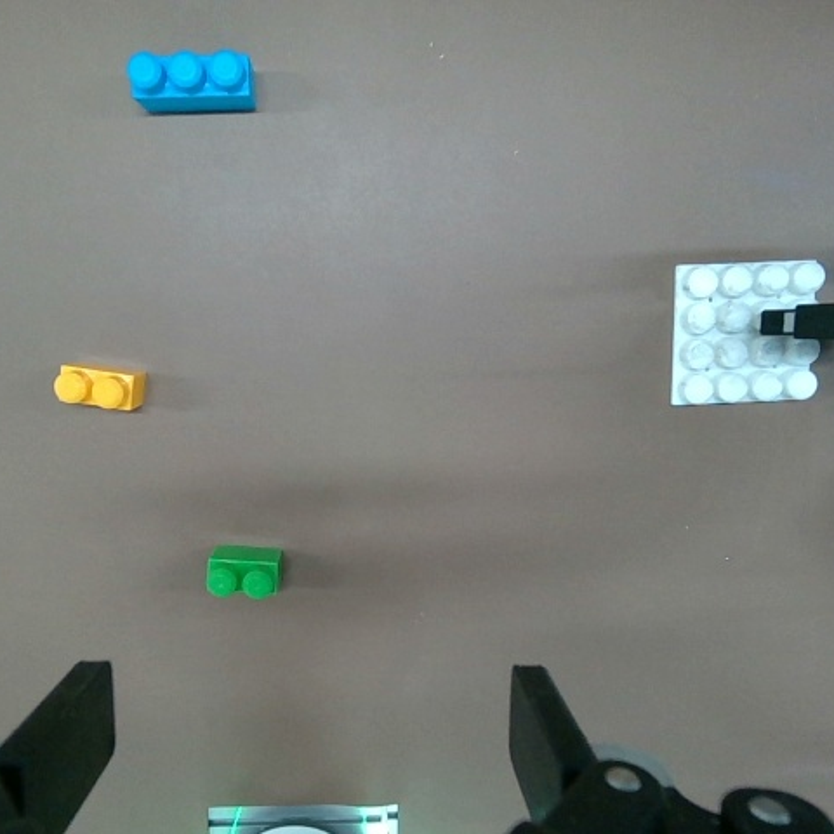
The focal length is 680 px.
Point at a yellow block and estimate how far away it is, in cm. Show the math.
Position in the image: (115, 390)
Endpoints: (54, 382), (142, 392)
Size in pixels = √((142 − 54)² + (392 − 382)²) = 89 px
Physical size ≈ 7.1 cm
Depth = focal length × physical size ÷ size in pixels = 680 × 7.1 ÷ 89 = 54.2 cm
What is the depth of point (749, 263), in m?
0.600
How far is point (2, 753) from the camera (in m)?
0.122
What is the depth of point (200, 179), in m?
0.584
